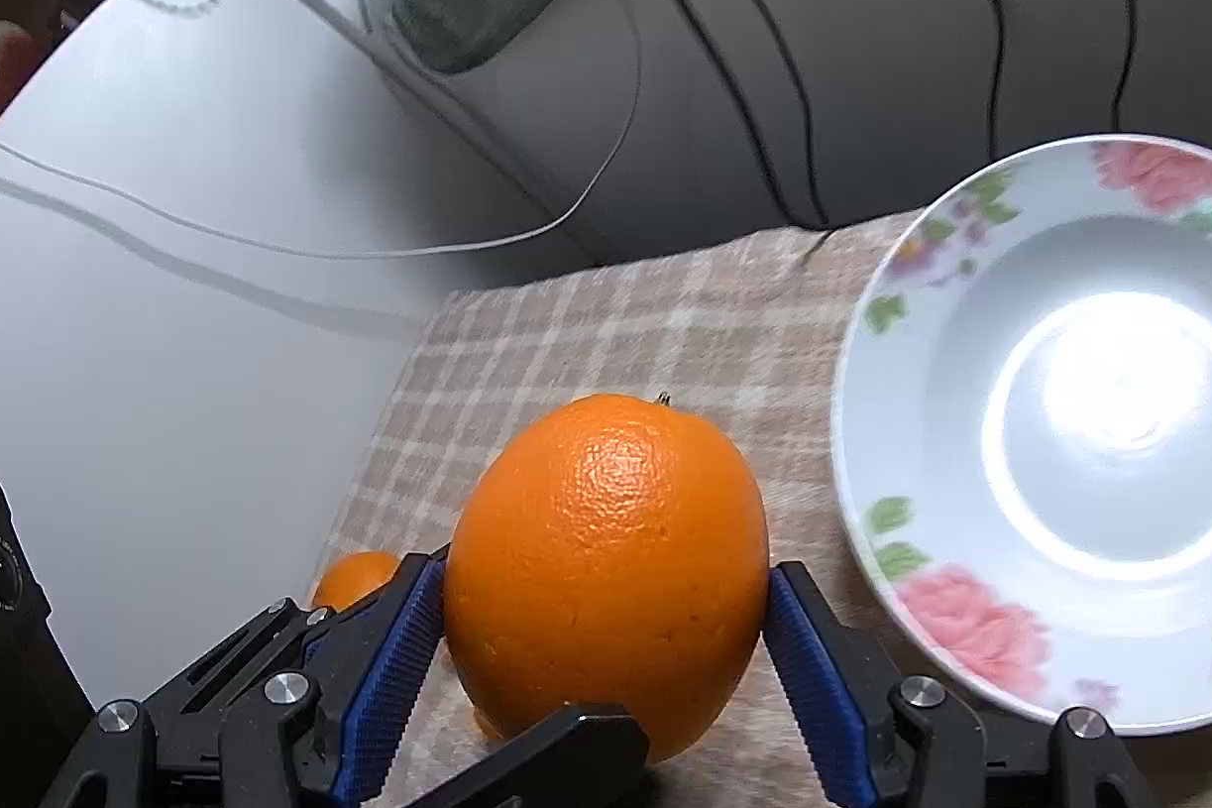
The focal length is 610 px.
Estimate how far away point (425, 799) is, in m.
0.070
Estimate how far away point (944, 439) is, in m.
0.157
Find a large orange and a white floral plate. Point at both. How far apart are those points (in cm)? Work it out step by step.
Large orange: at (610, 545), depth ≈ 9.8 cm
White floral plate: at (1112, 375), depth ≈ 13.2 cm
Offset across the image ≈ 15.3 cm
Depth offset = 13.2 - 9.8 = 3.4 cm
Distance = sqrt(offset across the image^2 + depth offset^2) = sqrt(15.3^2 + 3.4^2) = 15.7 cm
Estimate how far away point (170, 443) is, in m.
0.338
